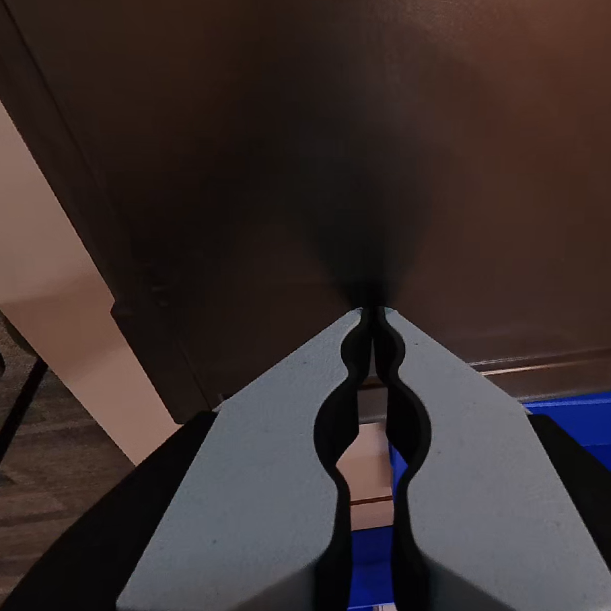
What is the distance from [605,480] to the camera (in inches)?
2.93

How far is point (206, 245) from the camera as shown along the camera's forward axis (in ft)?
0.482

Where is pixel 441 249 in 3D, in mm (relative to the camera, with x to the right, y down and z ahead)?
(37, -14, 145)

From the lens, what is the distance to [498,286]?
0.151 m

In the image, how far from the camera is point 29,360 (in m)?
1.543

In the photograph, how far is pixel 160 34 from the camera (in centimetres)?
11.7

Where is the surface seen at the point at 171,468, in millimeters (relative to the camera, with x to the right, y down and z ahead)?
(-20, 26, 85)

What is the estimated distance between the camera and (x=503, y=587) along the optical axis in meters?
0.061

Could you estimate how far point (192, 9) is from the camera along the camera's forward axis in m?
0.114

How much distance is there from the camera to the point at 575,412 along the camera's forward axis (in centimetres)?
49.8

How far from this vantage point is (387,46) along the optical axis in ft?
0.380
